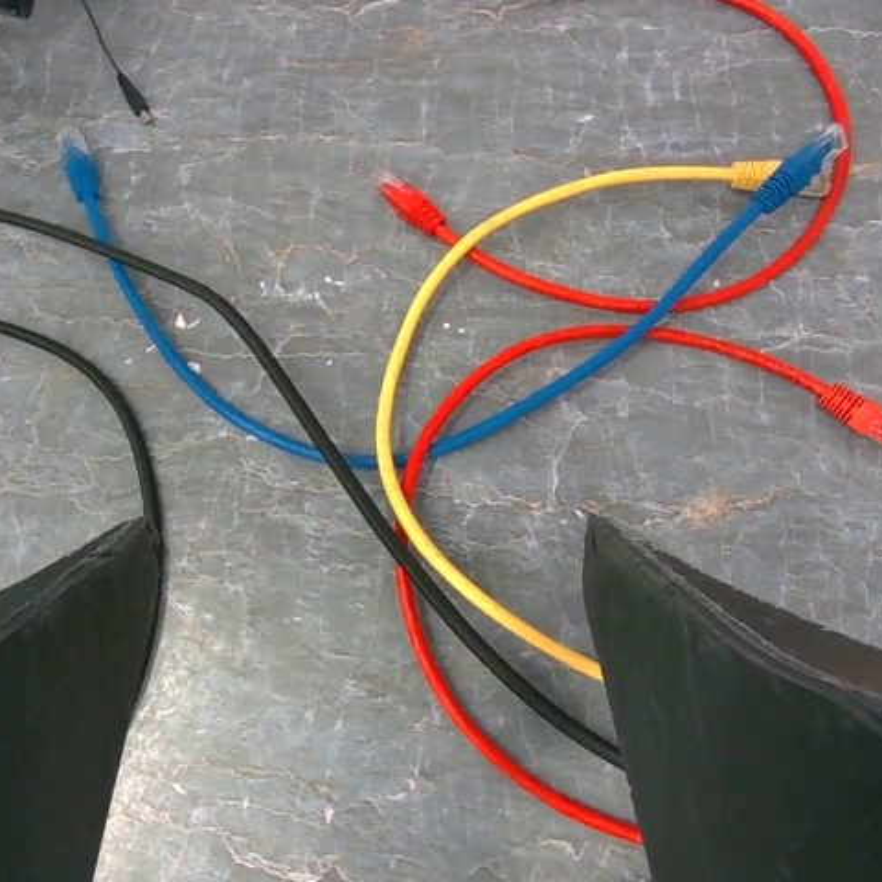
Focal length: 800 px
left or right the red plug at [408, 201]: Right
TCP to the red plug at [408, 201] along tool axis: 9.3 inches
